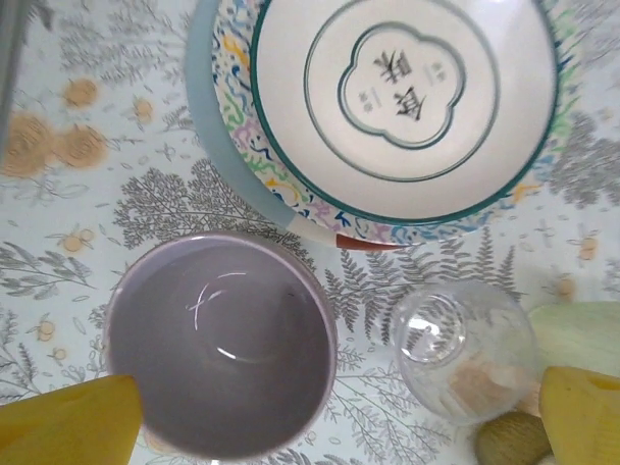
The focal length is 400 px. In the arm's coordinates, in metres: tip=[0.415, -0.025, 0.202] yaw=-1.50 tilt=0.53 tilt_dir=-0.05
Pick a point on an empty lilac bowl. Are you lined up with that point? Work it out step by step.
Empty lilac bowl: pixel (218, 348)
Spot straight below the gripper: (322, 334)
Error right in the picture ≈ -0.062 m
Error up in the picture ≈ -0.017 m
Picture right, in the arm's axes = (cos(yaw), sin(yaw)) = (cos(-1.50), sin(-1.50)) = (0.071, -0.997)
Picture up, in the arm's axes = (-sin(yaw), cos(yaw)) = (0.997, 0.071)
Move = error right × picture right + error up × picture up = -0.062 × (0.071, -0.997) + (-0.017) × (0.997, 0.071) = (-0.021, 0.061) m
Goal = tip + move = (0.415, -0.025) + (-0.021, 0.061) = (0.394, 0.036) m
Distance to move = √((-0.021)² + 0.061²) = 0.065 m
Lined up (within 0.02 m)? 0.065 ≥ 0.02, so no
